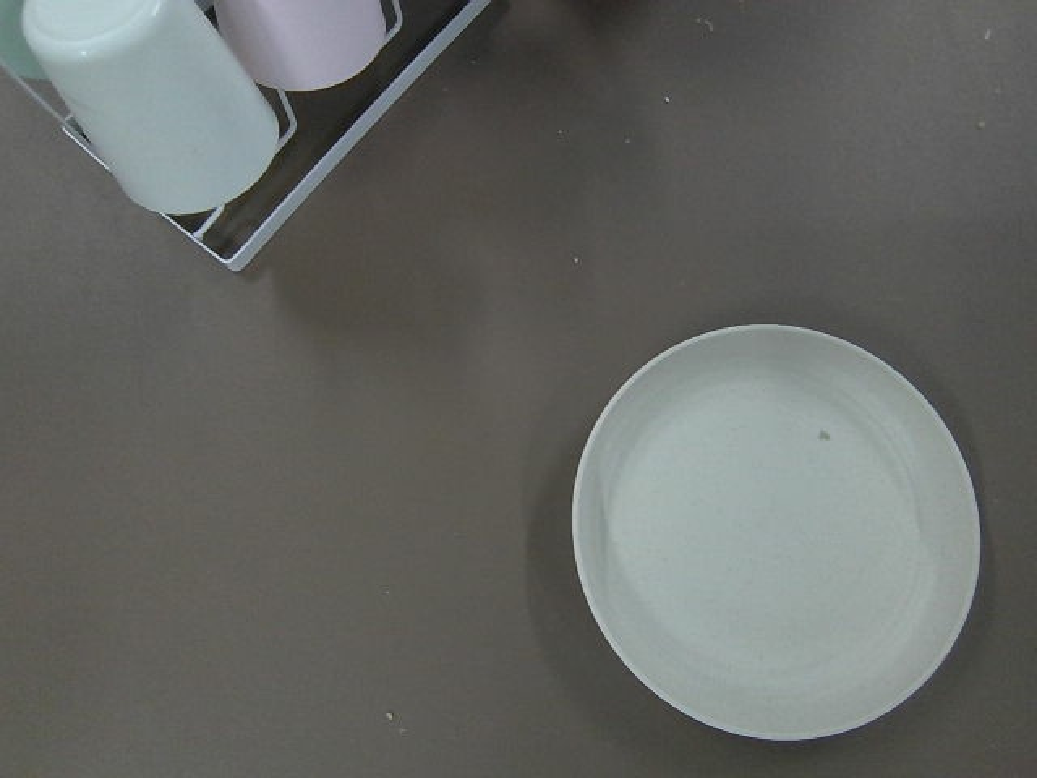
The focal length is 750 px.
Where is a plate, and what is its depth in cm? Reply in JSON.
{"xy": [775, 517], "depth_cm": 38.9}
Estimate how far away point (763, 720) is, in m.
0.36
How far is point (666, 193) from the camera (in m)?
0.42
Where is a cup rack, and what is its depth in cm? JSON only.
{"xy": [326, 122], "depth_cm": 42.9}
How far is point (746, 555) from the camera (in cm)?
38.6
